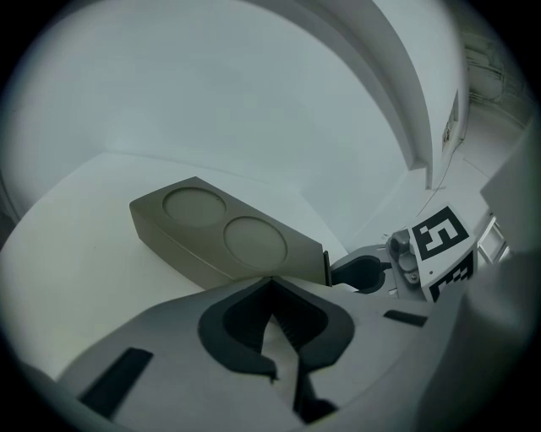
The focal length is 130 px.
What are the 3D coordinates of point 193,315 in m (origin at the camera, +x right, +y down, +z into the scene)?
(-0.038, 0.049, 0.048)

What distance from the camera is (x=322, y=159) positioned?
1.626ft

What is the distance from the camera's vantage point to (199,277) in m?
0.120

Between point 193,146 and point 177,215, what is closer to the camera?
point 177,215

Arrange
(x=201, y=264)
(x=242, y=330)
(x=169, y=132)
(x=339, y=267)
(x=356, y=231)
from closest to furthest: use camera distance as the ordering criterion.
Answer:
(x=242, y=330), (x=201, y=264), (x=339, y=267), (x=169, y=132), (x=356, y=231)

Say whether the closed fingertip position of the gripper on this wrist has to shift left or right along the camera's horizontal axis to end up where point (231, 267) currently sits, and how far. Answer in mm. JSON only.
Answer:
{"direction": "left", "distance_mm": 46}

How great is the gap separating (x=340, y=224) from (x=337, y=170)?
42.0 cm

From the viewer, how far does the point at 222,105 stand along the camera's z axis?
0.291 metres

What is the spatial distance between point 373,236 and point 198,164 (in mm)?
1381

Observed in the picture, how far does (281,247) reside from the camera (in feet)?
0.515

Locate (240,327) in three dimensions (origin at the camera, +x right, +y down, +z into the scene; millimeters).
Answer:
(-18, 69, 62)

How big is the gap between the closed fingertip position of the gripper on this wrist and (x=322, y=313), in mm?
60

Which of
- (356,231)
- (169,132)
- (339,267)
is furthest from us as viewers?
(356,231)

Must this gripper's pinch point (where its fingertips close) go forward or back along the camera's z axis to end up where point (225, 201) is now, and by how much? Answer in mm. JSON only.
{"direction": "forward", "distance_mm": 66}

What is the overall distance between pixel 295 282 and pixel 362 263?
0.134m

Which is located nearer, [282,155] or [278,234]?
[278,234]

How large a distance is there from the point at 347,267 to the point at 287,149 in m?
0.423

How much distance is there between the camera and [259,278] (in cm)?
9.9

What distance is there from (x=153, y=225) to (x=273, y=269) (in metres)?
0.145

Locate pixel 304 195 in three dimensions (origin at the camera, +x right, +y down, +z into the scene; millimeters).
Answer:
(167, -101, 595)

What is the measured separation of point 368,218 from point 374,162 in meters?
0.501

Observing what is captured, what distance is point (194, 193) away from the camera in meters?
0.163

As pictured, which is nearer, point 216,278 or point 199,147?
point 216,278

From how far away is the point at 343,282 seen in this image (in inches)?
6.83

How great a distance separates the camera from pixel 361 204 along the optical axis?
2.500ft

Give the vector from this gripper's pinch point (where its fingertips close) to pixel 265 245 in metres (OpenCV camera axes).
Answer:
(-0.013, -0.018, 0.041)

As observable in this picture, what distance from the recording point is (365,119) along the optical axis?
0.411 meters
